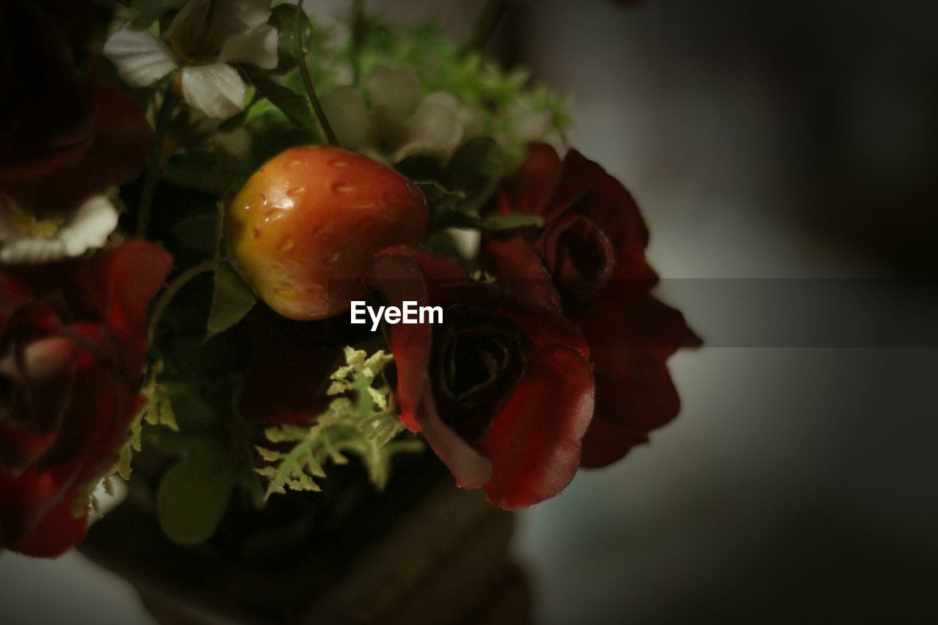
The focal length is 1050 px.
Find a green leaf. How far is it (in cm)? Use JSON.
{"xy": [340, 431], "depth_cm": 22.8}
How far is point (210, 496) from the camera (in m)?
0.222
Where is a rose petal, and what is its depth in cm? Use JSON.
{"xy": [404, 337], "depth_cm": 18.0}
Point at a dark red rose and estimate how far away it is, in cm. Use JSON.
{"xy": [593, 290], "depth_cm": 21.1}
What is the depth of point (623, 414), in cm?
21.8
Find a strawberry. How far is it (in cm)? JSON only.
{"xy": [320, 226], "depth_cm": 18.8}
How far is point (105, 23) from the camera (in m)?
0.198
